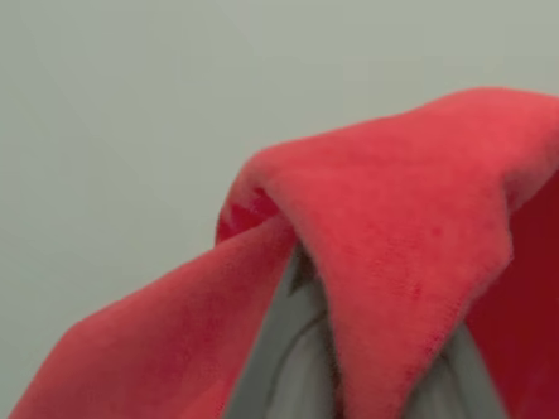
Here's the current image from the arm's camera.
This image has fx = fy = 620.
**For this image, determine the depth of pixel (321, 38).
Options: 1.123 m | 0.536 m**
0.536 m

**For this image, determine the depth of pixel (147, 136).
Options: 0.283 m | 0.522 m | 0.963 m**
0.522 m

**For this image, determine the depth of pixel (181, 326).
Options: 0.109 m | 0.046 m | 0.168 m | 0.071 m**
0.109 m

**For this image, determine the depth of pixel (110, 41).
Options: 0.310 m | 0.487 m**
0.487 m

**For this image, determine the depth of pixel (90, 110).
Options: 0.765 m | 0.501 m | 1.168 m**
0.501 m

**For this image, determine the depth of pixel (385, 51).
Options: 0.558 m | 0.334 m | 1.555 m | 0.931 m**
0.558 m

